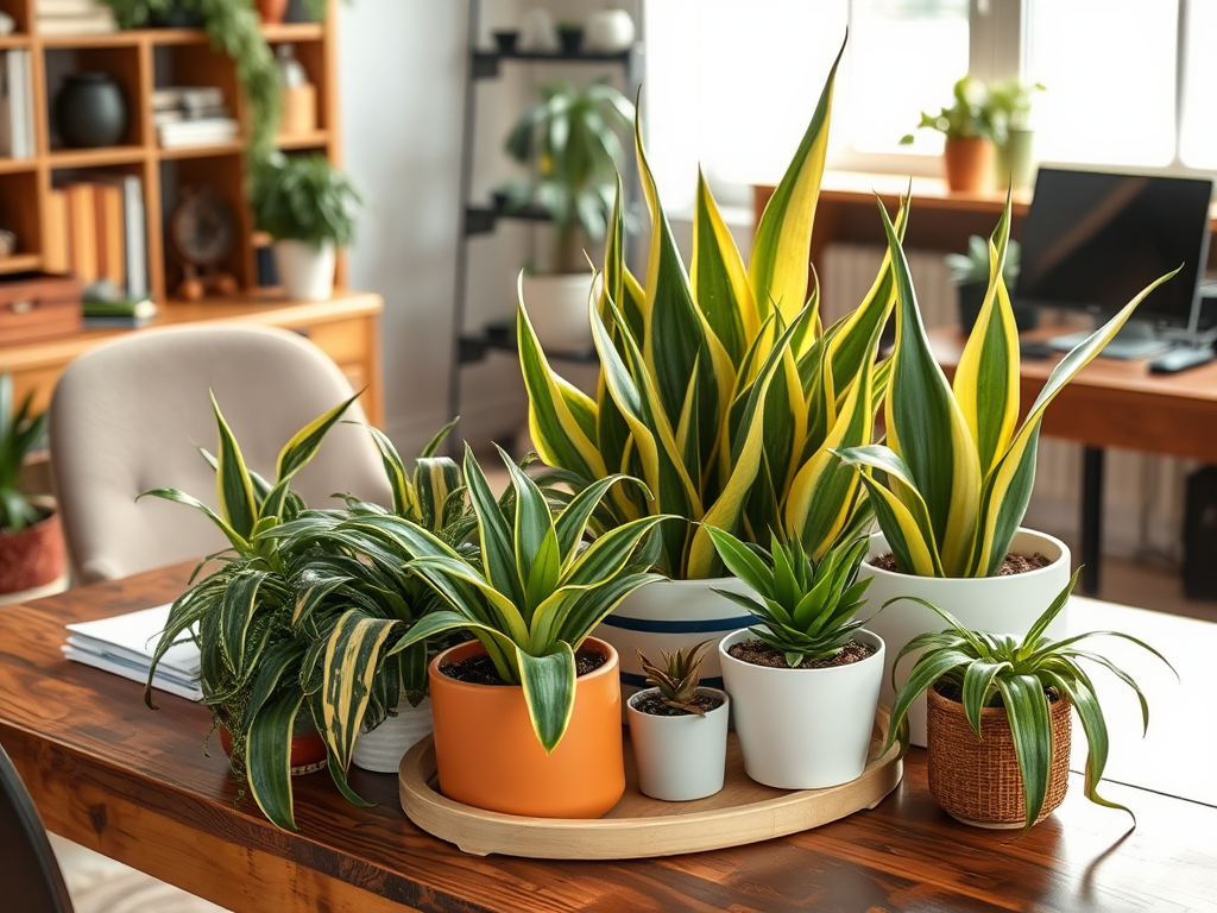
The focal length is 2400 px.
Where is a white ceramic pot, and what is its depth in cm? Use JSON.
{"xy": [960, 603], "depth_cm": 195.7}
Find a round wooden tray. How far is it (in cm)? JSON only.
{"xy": [647, 813], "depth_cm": 187.4}
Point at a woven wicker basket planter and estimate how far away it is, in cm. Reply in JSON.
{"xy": [989, 764], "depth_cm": 185.7}
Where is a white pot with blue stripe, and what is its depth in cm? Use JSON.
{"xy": [673, 624], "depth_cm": 198.9}
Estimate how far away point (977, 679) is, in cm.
182.8
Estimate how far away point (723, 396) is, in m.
2.06
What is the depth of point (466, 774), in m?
1.86
